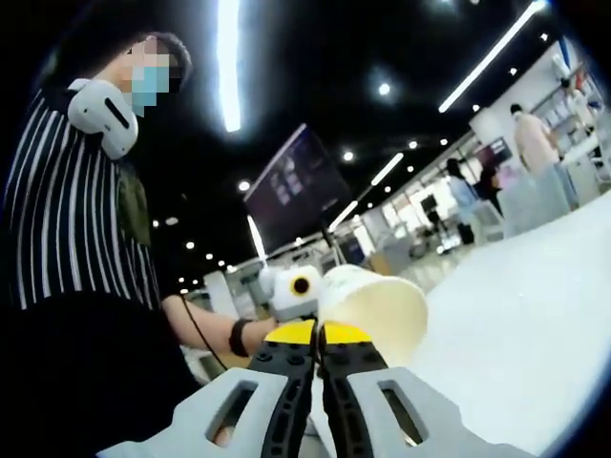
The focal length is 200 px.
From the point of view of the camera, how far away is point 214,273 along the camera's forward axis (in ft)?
18.04

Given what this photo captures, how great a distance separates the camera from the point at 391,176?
5214 mm

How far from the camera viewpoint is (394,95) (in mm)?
2477

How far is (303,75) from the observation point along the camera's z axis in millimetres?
1770

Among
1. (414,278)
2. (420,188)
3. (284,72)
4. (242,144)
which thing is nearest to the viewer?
(284,72)

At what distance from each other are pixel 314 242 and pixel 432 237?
345.5 centimetres

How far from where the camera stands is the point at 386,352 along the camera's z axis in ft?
0.34

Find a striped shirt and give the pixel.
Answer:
[76,219]

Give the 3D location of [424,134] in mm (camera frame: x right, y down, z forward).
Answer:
(2406, -2180, 3651)

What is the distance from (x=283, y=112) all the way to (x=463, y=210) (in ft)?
8.53

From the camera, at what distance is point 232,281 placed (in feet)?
18.71

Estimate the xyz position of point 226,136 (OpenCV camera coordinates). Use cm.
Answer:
(-110.2, -118.3, 214.2)

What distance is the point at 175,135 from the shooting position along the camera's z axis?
1695mm

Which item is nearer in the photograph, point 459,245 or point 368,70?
point 368,70

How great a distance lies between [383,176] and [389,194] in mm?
592

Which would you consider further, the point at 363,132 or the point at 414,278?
the point at 414,278

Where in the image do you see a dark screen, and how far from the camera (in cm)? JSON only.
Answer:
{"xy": [291, 186], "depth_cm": 82.4}

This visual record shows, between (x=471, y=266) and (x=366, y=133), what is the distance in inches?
119.30

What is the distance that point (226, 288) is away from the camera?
17.850 feet
